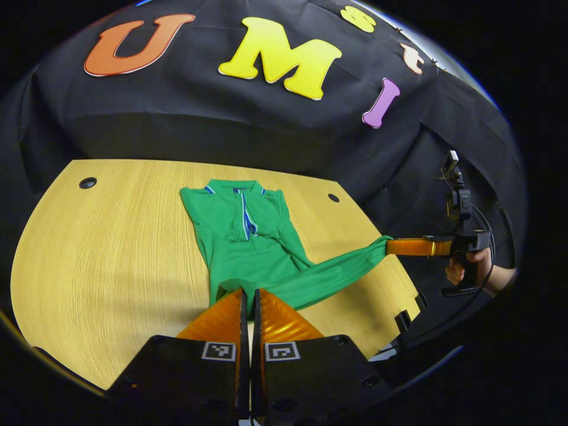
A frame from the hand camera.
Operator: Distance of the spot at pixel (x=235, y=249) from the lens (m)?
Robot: It's 0.355 meters away.
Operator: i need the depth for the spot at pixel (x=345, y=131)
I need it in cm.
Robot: About 65.5 centimeters from the camera.
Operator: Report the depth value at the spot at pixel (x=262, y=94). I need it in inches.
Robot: It's 17.5 inches away.
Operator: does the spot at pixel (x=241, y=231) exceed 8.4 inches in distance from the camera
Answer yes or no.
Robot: Yes.
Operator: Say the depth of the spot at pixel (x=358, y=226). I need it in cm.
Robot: Somewhere near 64.5 centimeters.
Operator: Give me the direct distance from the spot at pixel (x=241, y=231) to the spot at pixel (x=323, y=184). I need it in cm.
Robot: That's roughly 52.5 centimeters.
